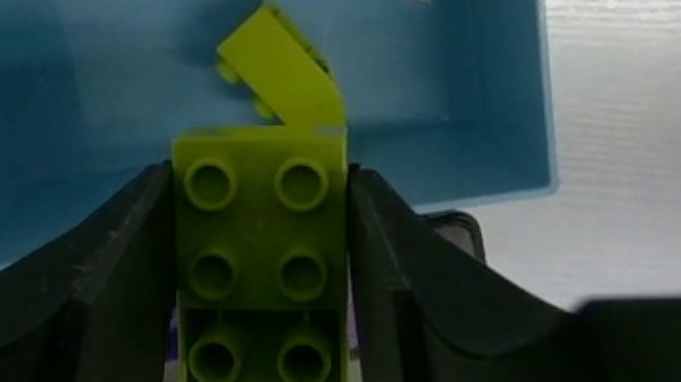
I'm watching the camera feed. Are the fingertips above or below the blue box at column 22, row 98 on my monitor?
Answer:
The fingertips appear below the blue box at column 22, row 98 in the photo.
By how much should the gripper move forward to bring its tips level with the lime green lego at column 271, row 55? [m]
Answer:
Estimated 0.069 m.
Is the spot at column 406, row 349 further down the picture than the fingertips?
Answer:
Yep.
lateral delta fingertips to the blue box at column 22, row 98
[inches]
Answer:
Roughly 3.4 in to the left for the blue box at column 22, row 98.
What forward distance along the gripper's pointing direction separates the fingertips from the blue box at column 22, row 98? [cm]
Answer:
Roughly 8.2 cm ahead of the tips.
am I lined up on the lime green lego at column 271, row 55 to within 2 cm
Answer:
Nope
